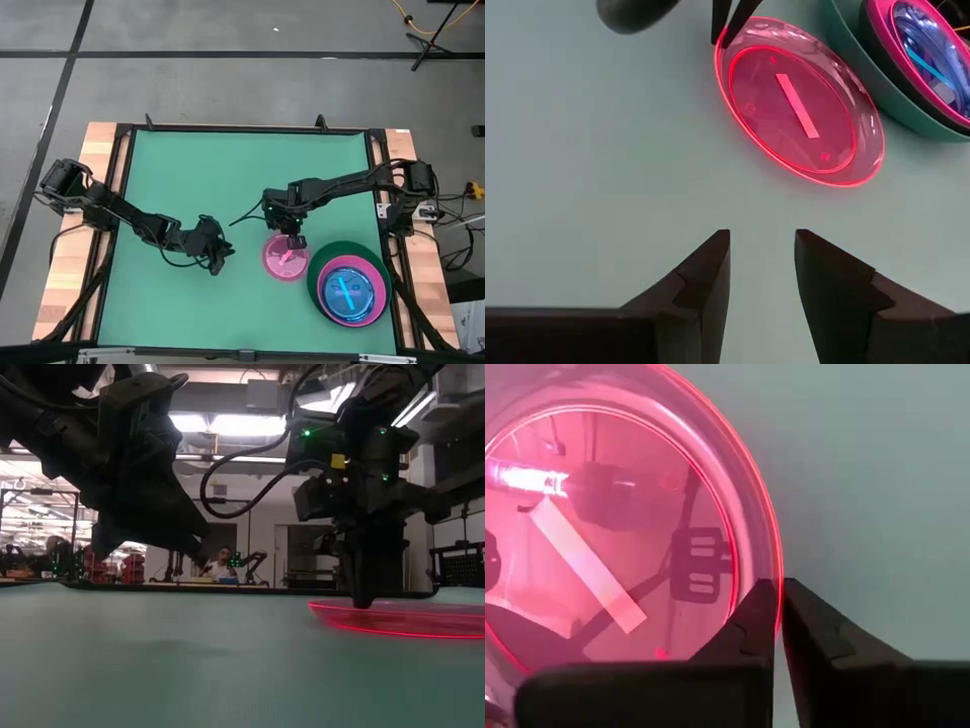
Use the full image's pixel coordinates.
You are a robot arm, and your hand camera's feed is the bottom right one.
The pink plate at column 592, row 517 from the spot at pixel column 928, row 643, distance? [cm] 13.6 cm
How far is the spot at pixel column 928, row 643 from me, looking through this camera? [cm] 11.1 cm
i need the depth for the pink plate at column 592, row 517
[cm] 13.6 cm
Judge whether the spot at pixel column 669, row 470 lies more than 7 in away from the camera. no
